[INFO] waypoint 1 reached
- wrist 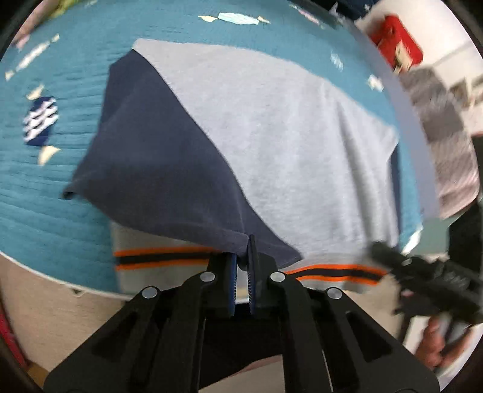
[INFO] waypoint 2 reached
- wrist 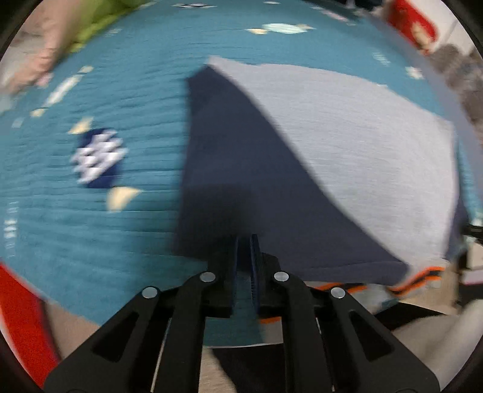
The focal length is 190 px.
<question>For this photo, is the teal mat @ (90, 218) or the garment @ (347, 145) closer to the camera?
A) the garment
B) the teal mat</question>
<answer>B</answer>
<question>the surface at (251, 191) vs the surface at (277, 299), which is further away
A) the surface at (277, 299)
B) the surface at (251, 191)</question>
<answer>B</answer>
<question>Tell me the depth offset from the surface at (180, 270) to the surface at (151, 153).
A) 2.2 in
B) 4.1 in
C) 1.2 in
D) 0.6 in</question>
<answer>C</answer>
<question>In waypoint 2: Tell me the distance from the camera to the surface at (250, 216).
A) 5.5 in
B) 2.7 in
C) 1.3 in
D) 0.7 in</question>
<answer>A</answer>
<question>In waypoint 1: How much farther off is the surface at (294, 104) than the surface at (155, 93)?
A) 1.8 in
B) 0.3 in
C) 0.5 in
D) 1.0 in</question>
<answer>A</answer>
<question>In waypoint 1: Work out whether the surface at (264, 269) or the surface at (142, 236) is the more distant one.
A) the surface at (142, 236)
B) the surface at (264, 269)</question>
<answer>A</answer>
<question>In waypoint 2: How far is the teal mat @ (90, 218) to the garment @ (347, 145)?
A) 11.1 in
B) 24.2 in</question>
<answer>A</answer>
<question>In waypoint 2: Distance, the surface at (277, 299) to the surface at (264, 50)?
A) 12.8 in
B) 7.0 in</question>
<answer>A</answer>
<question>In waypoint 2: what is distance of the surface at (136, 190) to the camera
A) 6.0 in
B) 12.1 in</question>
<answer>A</answer>
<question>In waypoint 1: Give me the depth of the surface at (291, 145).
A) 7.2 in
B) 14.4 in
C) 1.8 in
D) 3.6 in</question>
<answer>A</answer>
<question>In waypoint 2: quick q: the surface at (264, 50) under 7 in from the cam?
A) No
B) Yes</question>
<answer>A</answer>
